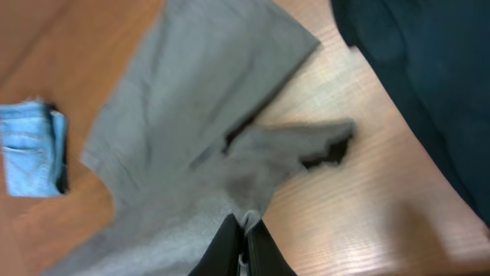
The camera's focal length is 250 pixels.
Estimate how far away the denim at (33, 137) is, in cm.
65.8
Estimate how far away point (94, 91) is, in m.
0.57
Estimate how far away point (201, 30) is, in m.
0.43
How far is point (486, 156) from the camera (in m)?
0.28
